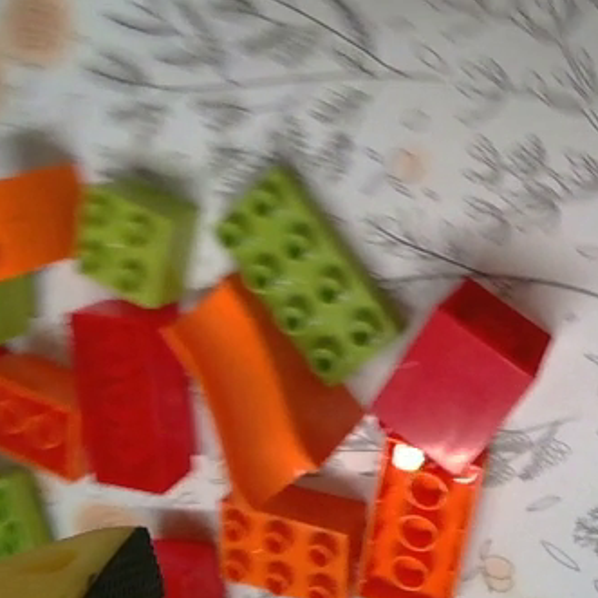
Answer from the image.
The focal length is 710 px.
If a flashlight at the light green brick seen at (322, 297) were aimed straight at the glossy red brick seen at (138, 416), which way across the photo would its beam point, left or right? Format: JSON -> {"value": "left"}
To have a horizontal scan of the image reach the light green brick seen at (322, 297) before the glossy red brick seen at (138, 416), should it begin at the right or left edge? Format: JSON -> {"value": "right"}
